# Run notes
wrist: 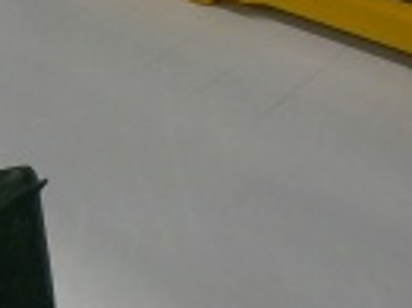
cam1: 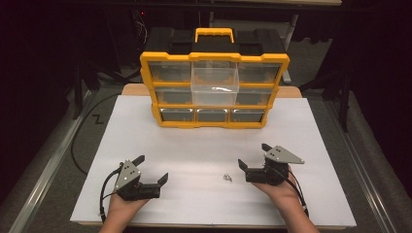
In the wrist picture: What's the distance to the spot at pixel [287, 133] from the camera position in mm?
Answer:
Around 249 mm.
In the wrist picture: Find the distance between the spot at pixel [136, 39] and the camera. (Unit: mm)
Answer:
Around 311 mm.
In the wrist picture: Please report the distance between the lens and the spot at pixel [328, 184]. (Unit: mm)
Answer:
Around 226 mm.
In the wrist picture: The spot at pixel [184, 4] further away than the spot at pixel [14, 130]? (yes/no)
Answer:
Yes.
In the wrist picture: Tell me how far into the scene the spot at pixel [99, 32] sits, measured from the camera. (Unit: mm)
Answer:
Around 319 mm.
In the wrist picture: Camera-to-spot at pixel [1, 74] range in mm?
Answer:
Around 300 mm.
